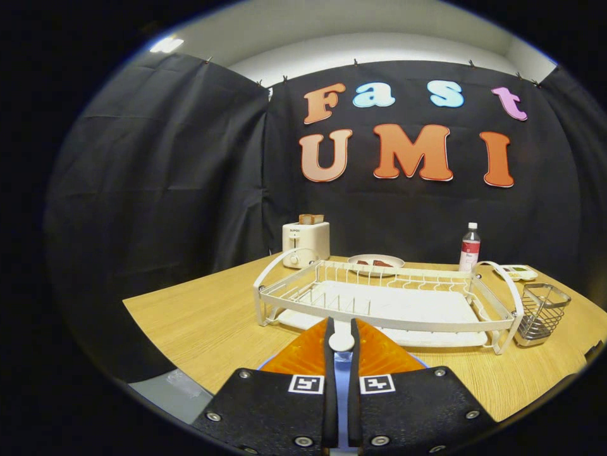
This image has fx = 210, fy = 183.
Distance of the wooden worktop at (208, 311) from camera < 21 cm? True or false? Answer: False.
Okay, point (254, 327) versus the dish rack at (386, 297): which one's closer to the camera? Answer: Point (254, 327).
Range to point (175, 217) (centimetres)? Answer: It's about 82.5 cm away.
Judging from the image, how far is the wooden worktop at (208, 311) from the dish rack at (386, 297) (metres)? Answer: Best guess: 0.396 m.
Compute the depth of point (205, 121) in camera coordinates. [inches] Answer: Estimated at 34.2 in.
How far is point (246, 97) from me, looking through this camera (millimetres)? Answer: Close to 1017 mm.
